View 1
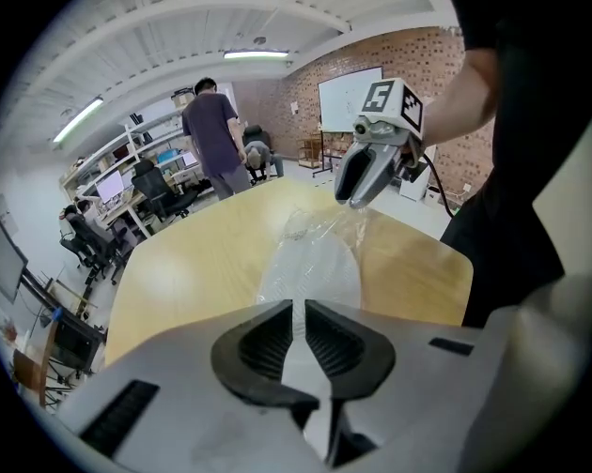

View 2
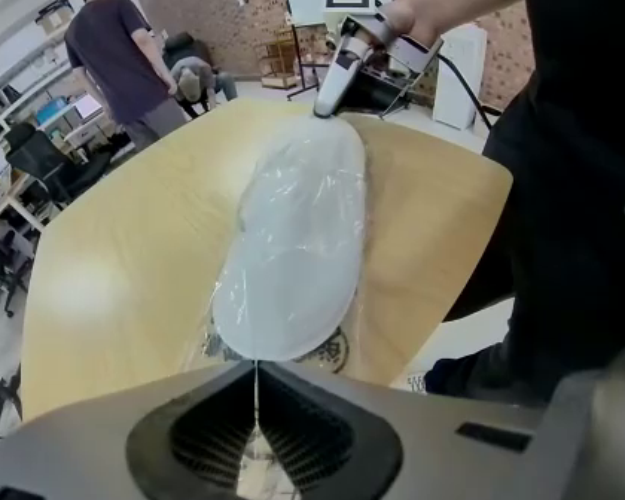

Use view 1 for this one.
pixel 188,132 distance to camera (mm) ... 885
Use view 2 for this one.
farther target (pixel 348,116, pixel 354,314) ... pixel 348,116
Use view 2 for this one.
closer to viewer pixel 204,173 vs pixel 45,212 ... pixel 204,173
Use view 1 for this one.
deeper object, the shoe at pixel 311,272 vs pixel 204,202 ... pixel 204,202
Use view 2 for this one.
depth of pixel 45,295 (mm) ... 176
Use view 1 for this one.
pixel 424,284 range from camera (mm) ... 144
